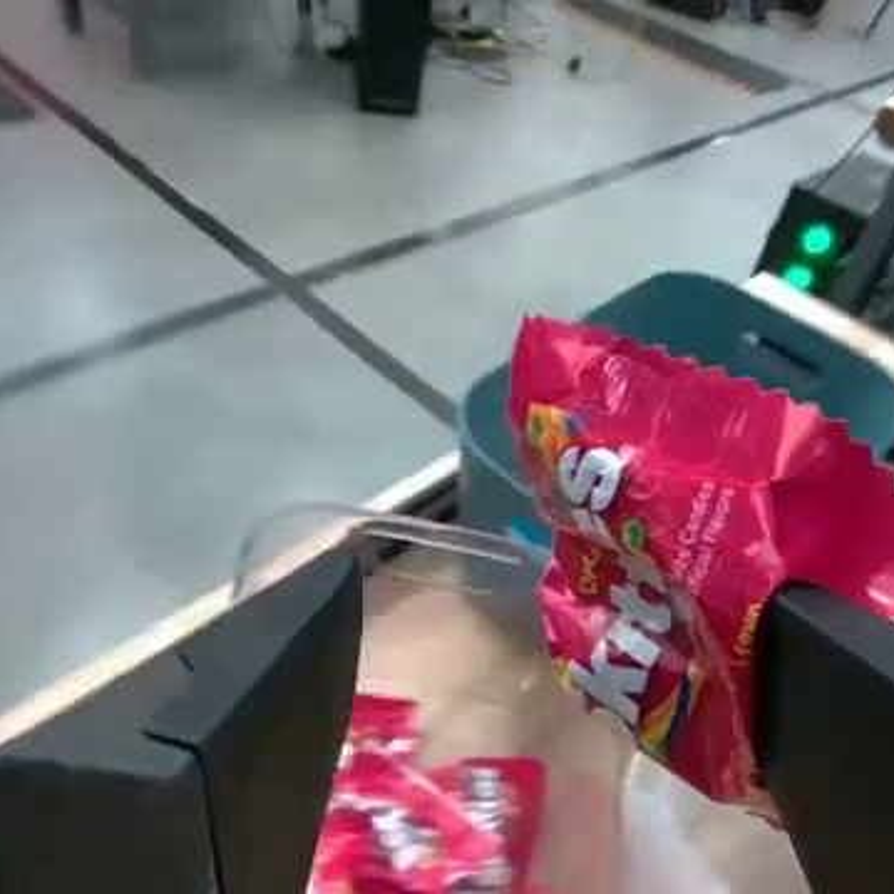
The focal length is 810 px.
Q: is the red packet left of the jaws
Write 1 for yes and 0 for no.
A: 0
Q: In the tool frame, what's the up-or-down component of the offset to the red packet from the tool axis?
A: 1.1 centimeters up
